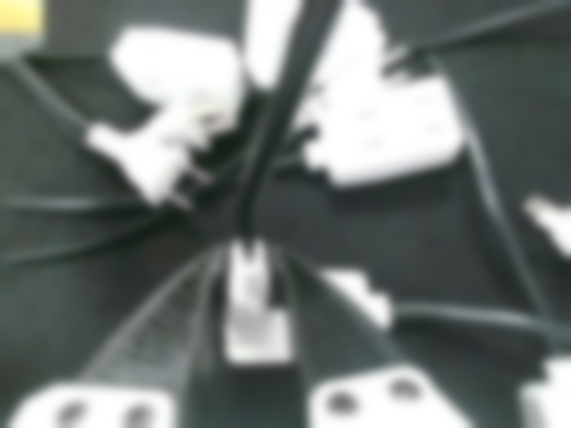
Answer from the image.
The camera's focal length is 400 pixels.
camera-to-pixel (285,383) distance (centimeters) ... 14.6
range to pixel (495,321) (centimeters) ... 13.9
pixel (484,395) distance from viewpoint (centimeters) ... 13.9
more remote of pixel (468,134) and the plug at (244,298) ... pixel (468,134)
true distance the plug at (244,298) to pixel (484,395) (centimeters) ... 9.1
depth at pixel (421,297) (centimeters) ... 14.9
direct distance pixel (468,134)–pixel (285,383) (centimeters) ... 11.4
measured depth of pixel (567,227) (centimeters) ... 13.6
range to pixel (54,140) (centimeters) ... 18.2
